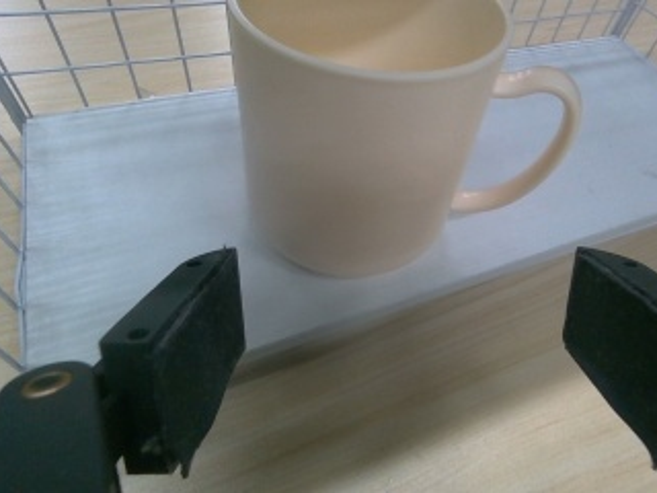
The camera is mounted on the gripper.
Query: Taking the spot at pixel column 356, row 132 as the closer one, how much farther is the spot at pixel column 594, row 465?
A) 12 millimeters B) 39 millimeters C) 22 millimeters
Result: B)
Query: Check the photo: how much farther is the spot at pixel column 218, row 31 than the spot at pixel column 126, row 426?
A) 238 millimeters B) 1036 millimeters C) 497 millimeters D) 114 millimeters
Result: A)
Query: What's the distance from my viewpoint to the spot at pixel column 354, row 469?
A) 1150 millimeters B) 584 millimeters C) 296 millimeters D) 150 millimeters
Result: D)
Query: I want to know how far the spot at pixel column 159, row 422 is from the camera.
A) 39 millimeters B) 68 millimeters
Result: B)
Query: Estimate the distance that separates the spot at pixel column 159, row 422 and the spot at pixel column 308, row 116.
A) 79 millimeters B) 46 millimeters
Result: A)
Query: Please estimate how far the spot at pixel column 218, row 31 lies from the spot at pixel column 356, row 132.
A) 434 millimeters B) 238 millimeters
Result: B)
